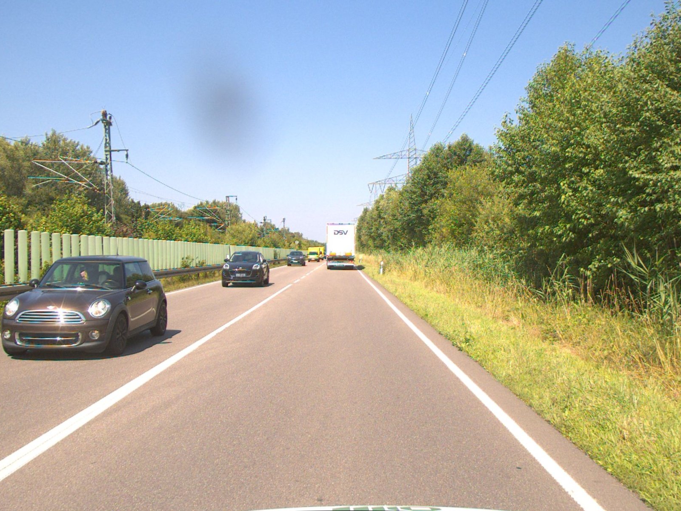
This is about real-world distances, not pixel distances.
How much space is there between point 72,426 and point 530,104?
19669 mm

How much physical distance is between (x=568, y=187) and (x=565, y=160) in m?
1.11

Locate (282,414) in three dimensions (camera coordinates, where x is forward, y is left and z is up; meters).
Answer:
(6.57, 0.55, -1.44)

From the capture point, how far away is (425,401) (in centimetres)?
717

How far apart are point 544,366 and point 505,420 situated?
2.75 meters

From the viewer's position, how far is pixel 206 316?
16651 mm

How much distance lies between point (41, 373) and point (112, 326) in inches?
79.6

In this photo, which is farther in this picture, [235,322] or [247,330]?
[235,322]

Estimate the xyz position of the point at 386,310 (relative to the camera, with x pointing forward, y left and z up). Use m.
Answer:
(18.70, -1.26, -1.42)

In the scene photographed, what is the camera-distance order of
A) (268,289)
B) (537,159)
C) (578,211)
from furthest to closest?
1. (268,289)
2. (537,159)
3. (578,211)

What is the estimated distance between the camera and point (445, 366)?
938 cm

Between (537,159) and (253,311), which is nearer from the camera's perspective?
(253,311)

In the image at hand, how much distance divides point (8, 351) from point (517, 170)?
1619 centimetres

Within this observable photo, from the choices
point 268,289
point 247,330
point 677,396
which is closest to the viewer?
point 677,396

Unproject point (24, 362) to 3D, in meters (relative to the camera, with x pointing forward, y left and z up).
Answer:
(9.70, 4.42, -1.42)

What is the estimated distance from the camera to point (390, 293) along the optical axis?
85.4 feet

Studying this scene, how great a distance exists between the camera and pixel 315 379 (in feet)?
27.5

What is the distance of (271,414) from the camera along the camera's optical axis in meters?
6.54

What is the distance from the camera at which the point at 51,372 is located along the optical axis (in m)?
8.77

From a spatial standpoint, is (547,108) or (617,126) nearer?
(617,126)

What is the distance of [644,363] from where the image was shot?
29.4 feet

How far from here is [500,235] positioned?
1107 inches

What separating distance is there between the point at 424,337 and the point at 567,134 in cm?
863
